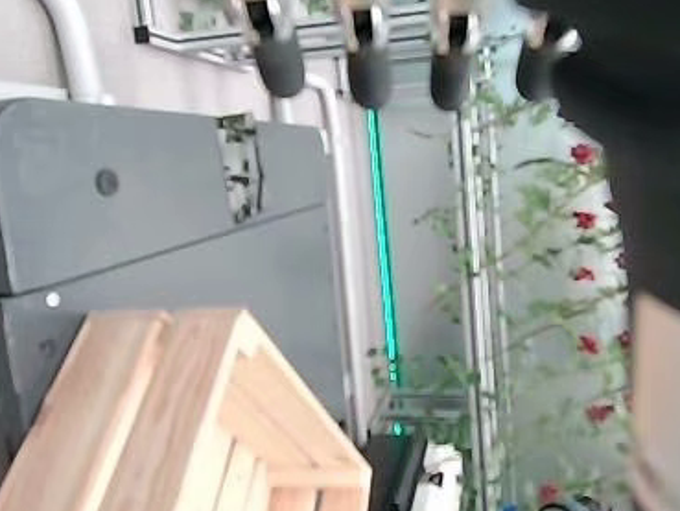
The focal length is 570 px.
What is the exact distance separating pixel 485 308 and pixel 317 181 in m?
0.386

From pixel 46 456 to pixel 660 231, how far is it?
0.416 m

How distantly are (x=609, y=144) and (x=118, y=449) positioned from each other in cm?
38.6

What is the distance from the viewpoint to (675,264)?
63 mm

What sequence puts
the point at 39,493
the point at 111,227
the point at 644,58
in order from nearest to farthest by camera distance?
1. the point at 644,58
2. the point at 39,493
3. the point at 111,227

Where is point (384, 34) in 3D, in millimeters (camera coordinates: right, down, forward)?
(13, -62, 162)

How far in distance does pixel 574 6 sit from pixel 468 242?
96.1 centimetres

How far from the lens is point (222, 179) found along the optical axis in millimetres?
649

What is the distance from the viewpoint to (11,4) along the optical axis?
0.911 m

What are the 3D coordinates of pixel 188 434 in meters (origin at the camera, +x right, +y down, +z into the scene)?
(-0.091, 0.111, 0.379)

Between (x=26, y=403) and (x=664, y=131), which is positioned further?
(x=26, y=403)

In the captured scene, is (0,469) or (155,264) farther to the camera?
(155,264)

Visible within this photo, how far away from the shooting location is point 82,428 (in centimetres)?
39.9

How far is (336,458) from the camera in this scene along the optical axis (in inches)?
25.64

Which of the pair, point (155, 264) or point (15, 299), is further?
point (155, 264)

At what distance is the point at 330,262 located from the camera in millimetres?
942

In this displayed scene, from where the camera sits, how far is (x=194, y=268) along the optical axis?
590mm

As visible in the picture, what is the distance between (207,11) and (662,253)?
1419mm

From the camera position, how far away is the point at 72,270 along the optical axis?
45.1 cm

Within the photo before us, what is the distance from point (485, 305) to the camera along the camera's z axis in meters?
1.031

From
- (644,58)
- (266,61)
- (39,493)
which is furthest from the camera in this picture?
(39,493)

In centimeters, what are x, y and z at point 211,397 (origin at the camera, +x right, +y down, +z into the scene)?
(-8.0, 9.1, 39.0)

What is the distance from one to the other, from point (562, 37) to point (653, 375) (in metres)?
0.073
